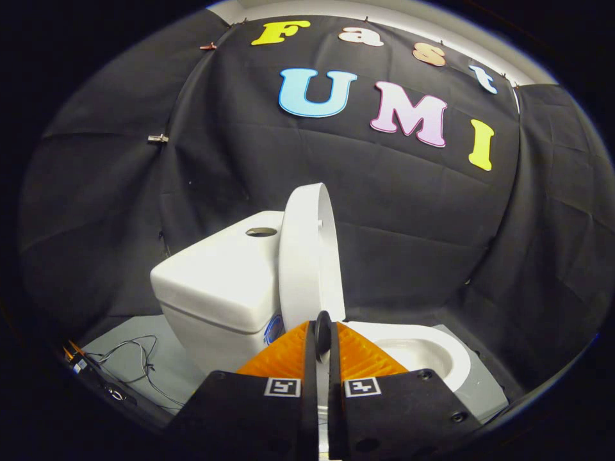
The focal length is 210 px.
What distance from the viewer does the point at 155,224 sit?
0.79 m

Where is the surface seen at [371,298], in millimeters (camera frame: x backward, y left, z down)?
(-999, -335, 415)

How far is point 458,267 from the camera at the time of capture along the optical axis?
899 mm

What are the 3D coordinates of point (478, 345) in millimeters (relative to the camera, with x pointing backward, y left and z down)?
(-735, -1059, 845)

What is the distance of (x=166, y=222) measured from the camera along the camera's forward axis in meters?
0.84

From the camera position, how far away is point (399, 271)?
93.3 centimetres

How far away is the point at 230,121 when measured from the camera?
0.74 metres

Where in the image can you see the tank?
(216,282)

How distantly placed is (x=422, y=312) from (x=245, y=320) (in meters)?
1.32

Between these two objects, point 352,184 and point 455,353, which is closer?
point 455,353

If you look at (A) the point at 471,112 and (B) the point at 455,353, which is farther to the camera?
(A) the point at 471,112

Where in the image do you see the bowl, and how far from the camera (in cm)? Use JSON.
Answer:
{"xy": [422, 355], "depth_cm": 49.3}

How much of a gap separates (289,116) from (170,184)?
64.7 centimetres

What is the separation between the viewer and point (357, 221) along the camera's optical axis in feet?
2.83

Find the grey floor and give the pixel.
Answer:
(166, 365)

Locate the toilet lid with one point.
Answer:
[307, 256]

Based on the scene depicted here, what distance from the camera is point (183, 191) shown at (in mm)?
843

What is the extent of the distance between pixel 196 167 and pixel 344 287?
986 mm

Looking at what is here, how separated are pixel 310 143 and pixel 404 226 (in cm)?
57.8

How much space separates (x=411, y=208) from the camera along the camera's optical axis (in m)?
0.81
